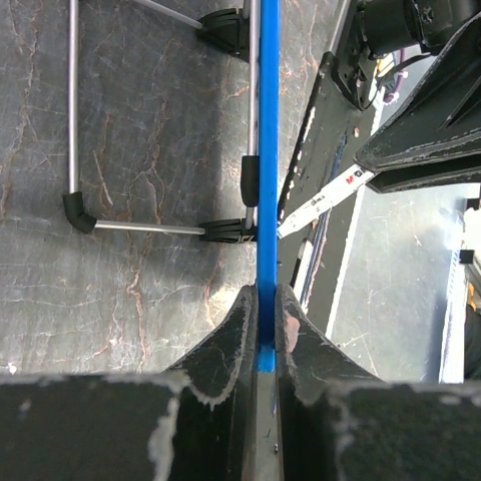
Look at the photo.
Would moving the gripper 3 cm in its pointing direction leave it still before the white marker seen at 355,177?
Yes

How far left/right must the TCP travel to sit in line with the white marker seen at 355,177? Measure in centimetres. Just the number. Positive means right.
4.0

